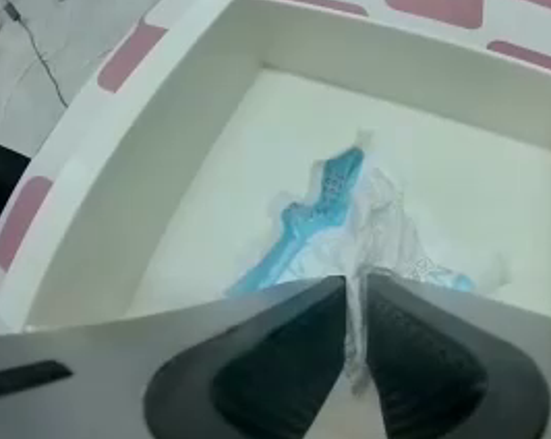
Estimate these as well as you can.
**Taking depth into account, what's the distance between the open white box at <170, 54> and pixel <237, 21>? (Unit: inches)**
1.6 inches.

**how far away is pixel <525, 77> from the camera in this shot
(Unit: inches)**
4.0 inches.

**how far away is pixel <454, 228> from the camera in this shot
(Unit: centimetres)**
13.8 centimetres.

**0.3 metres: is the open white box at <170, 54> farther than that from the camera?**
No.

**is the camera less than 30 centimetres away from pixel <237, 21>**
Yes.

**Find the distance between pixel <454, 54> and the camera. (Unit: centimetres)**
11.0 centimetres.

